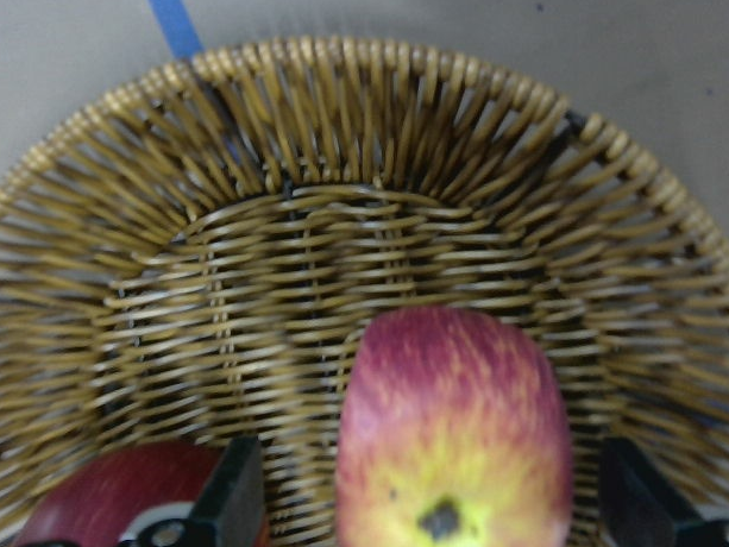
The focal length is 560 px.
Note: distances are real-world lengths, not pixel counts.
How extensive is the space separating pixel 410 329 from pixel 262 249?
0.063 metres

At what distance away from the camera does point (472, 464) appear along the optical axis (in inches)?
4.69

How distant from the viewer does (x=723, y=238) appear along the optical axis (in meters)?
0.132

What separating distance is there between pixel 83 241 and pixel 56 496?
0.075m

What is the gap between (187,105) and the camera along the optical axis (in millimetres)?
140

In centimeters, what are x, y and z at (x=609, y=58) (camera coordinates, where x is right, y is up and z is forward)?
(7.1, 6.2, 15.8)

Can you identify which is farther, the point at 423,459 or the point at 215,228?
the point at 215,228

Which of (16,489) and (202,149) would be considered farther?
(16,489)

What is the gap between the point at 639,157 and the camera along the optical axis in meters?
0.125

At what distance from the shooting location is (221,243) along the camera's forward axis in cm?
17.5

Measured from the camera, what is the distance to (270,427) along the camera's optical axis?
19.5cm

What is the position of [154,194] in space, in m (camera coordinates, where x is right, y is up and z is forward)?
(-0.061, 0.023, 0.163)

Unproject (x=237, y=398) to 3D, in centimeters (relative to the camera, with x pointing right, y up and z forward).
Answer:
(-4.3, -4.3, 19.1)

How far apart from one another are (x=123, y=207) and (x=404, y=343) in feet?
0.301

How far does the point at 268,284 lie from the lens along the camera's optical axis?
7.13 inches

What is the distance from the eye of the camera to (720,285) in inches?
5.53

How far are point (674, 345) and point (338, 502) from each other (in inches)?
4.21

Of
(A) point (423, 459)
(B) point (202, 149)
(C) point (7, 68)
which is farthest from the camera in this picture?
(C) point (7, 68)

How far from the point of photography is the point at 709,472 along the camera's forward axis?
17.3 cm

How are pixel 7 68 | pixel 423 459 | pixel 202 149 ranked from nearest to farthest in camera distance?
pixel 423 459, pixel 202 149, pixel 7 68

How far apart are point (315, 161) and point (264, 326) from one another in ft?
0.194

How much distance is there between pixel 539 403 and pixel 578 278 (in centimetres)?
5.8

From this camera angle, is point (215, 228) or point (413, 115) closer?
point (413, 115)
